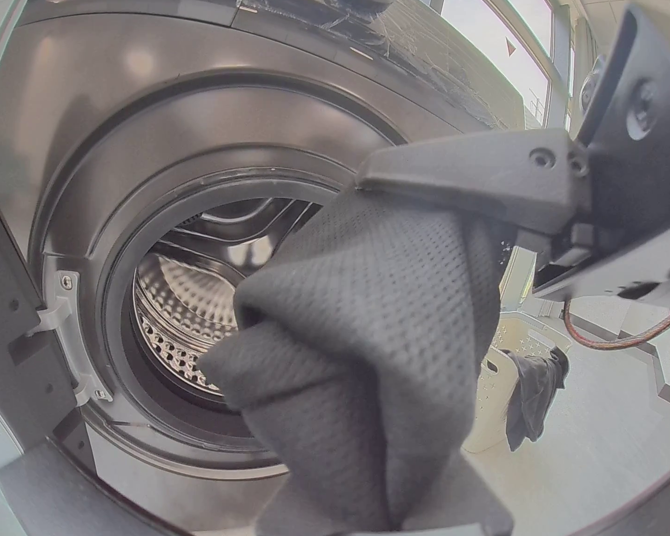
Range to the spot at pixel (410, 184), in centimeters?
roughly 7.0cm

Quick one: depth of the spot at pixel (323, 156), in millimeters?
roughly 190mm

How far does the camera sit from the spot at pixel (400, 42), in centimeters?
roughly 15.6cm

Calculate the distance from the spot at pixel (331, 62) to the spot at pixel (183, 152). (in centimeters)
roughly 13.1cm

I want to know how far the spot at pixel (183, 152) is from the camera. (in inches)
roughly 5.9in

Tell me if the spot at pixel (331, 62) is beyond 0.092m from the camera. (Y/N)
Y

